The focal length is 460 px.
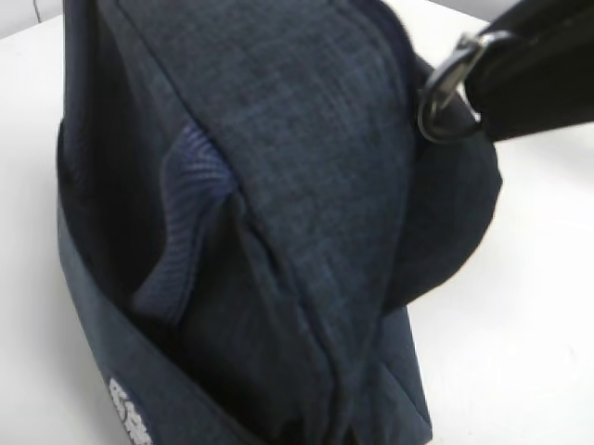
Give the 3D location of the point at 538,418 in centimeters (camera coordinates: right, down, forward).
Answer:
(14.2, 12.4, 27.1)

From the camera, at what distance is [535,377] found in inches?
11.32

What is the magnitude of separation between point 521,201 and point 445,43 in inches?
9.50

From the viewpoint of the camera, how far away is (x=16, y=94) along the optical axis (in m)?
0.390

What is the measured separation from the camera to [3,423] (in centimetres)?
23.5

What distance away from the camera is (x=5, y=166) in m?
0.341

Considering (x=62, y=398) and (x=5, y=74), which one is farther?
(x=5, y=74)

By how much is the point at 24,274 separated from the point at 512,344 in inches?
12.40

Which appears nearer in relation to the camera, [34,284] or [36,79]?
[34,284]

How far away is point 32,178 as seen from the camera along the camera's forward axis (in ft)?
1.105

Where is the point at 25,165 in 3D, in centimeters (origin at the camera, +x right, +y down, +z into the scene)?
(-20.3, -3.2, 34.4)

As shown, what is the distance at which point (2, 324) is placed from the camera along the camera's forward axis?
0.268 meters

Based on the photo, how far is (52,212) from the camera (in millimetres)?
320

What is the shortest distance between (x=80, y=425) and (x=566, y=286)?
0.327m

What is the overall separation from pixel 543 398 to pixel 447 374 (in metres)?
0.059

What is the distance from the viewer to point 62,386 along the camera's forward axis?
250 mm

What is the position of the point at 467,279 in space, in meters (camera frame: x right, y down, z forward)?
(0.121, 0.051, 0.327)

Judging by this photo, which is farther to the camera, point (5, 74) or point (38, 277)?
point (5, 74)

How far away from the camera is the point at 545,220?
37.5 centimetres

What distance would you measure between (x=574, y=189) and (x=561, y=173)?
0.063 ft
